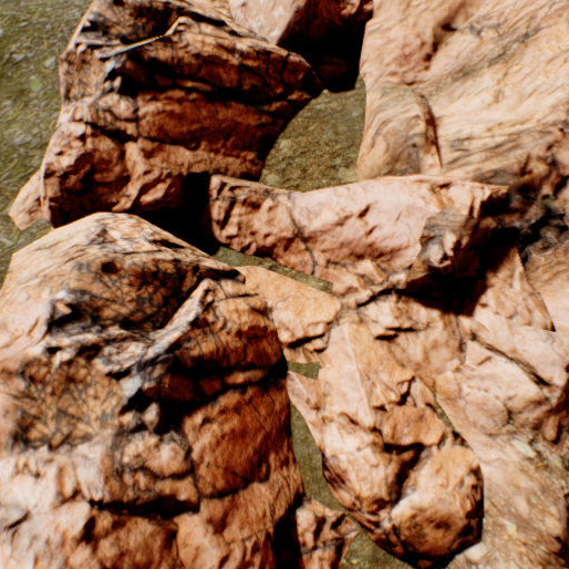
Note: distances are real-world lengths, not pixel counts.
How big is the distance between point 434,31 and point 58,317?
2410 cm

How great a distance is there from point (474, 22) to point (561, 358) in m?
18.8

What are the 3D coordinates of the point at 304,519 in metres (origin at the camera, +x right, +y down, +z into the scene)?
(0.72, 8.36, 12.91)

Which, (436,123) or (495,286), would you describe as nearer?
(495,286)

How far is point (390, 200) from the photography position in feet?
52.0

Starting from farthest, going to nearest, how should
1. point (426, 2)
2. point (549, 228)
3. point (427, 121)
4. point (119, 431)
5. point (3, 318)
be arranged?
point (426, 2)
point (427, 121)
point (549, 228)
point (3, 318)
point (119, 431)

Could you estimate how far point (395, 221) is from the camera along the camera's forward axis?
611 inches

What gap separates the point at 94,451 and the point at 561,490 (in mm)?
14876

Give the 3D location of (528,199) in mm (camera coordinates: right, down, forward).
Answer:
(10204, -3564, 14729)

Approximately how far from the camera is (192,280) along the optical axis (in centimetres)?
1478

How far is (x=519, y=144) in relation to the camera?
15.0 m

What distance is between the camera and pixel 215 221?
1849 cm

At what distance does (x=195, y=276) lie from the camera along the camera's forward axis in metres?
14.9

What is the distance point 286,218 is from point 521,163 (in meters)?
10.4

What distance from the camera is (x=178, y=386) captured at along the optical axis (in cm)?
1165

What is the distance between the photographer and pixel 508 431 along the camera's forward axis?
12.9 meters

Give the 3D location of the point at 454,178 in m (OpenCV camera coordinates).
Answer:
(7.43, -4.65, 15.38)

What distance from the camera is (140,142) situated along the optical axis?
17473mm

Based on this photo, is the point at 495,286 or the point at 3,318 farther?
the point at 495,286

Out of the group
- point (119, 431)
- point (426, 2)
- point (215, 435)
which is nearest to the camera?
point (119, 431)

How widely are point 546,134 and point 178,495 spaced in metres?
19.4

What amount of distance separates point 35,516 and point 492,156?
66.8ft

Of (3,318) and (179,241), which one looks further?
(179,241)
